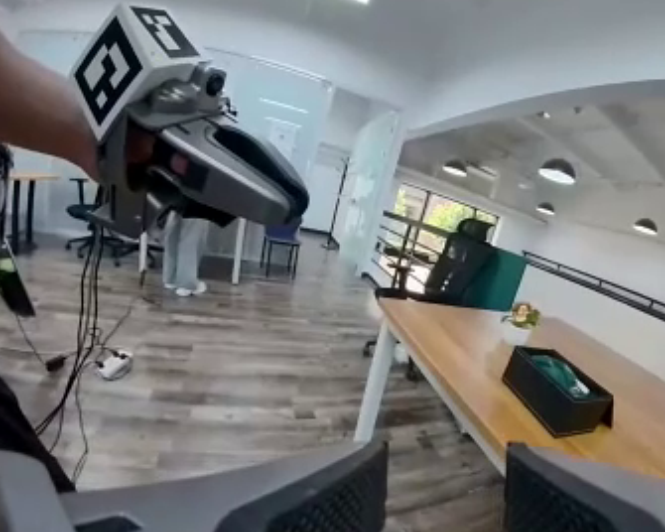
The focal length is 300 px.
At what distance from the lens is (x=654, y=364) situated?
681 millimetres

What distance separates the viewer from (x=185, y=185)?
20.7 cm

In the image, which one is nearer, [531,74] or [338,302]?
[531,74]

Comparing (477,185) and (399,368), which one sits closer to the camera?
(399,368)

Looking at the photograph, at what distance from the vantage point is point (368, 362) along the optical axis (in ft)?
6.783

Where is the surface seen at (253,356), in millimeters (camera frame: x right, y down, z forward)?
(-521, 556, 1950)

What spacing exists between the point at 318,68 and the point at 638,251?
23.545ft

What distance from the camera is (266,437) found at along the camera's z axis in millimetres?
1296

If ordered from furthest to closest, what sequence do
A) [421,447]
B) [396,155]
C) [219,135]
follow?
[396,155] > [421,447] > [219,135]

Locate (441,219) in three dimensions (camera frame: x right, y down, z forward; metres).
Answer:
(2.225, -1.026, 6.012)

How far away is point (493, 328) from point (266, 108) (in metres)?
3.770

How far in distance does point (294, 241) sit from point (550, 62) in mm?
3129

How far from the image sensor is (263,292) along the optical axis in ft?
9.974

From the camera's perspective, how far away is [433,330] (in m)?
0.808

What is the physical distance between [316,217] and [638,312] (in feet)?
18.597

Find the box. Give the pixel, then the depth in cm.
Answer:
[558,388], 40.5 cm

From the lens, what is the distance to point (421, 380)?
1.896 meters

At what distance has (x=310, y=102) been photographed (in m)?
3.755
